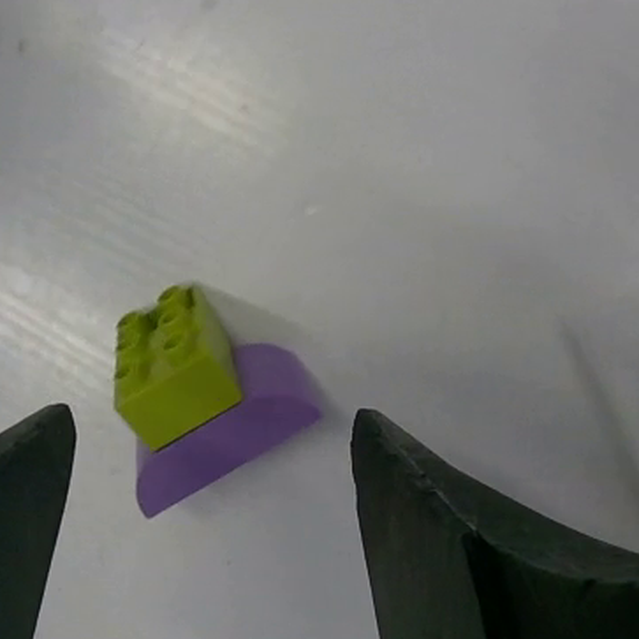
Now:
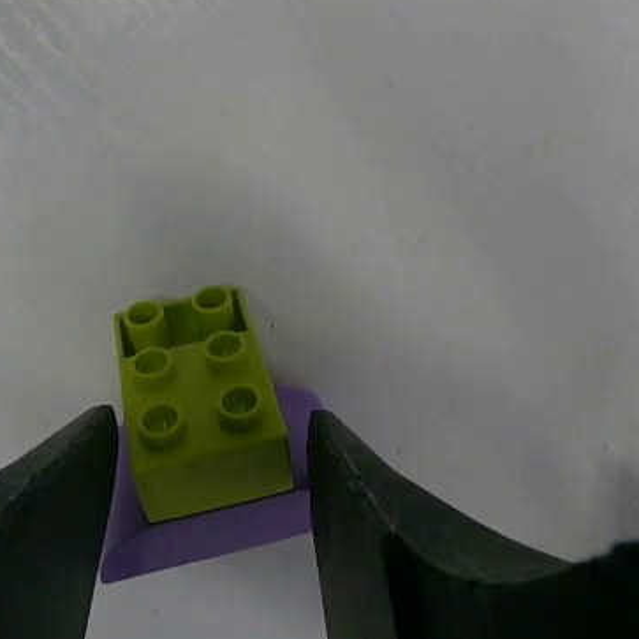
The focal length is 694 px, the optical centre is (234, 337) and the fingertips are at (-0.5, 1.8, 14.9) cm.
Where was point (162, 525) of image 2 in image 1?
[163, 450]
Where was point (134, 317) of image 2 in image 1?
[122, 323]
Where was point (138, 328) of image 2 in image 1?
[123, 328]
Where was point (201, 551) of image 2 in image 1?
[209, 475]
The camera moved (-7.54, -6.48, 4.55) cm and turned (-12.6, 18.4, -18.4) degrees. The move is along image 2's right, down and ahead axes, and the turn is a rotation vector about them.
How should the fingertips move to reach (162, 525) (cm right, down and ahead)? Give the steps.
Same point in image 1: (163, 450)
Lens distortion: small
With the camera's turn undone = (163, 450) rotated by (12.6, -18.4, 18.4) degrees = (-85, 232)
Shift in y = 232 − 525 = -293 px
Pixels from centre = 232 − 337 = -105 px
Depth = (focal length × move down − pixels from centre × move ahead) ÷ shift = (694 × (-6.48) − (-105) × 4.55) ÷ (-293) = (-4497.12 − (-477.75)) ÷ (-293) = -4019.37 ÷ (-293) = 13.7 cm
Right of the camera = (x − centre x) × depth ÷ focal length = (162 − 234) × 13.7 ÷ 694 = -1.4 cm
Down from the camera = (y − centre y) × depth ÷ focal length = (525 − 337) × 13.7 ÷ 694 = 3.7 cm
Offset = (right, down, depth) − fingertips = (-1.4, 3.7, 13.7) − (-0.5, 1.8, 14.9) = (-0.9, 1.9, -1.2) cm
Between the fingers? yes
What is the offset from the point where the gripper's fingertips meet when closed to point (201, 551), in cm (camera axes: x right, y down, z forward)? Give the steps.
Same point in image 1: (209, 475)
Lens distortion: small
With the camera's turn undone = (209, 475) rotated by (12.6, -18.4, 18.4) degrees = (-40, 273)
Shift in y = 273 − 551 = -278 px
Pixels from centre = 273 − 337 = -64 px
Depth = (focal length × move down − pixels from centre × move ahead) ÷ shift = (694 × (-6.48) − (-64) × 4.55) ÷ (-278) = (-4497.12 − (-291.2)) ÷ (-278) = -4205.92 ÷ (-278) = 15.1 cm
Right of the camera = (x − centre x) × depth ÷ focal length = (201 − 234) × 15.1 ÷ 694 = -0.7 cm
Down from the camera = (y − centre y) × depth ÷ focal length = (551 − 337) × 15.1 ÷ 694 = 4.7 cm
Offset = (right, down, depth) − fingertips = (-0.7, 4.7, 15.1) − (-0.5, 1.8, 14.9) = (-0.2, 2.9, 0.2) cm
Between the fingers? no
